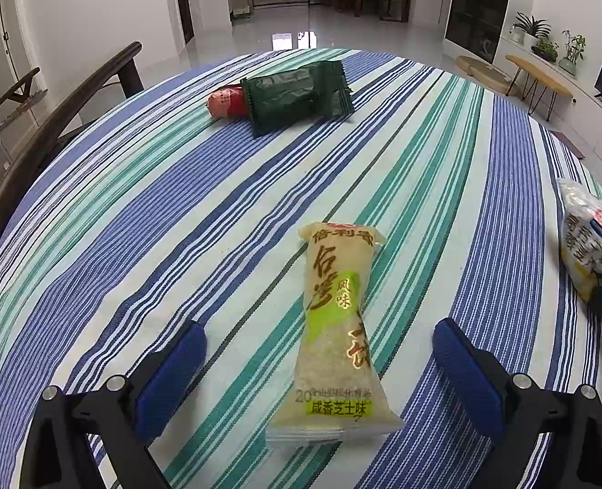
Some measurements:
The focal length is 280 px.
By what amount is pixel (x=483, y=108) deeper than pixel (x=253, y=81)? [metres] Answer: 0.048 metres
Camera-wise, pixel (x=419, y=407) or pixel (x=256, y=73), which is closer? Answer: pixel (x=419, y=407)
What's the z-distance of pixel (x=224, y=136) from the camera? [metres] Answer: 0.208 metres
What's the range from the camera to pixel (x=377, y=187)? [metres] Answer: 0.163 metres
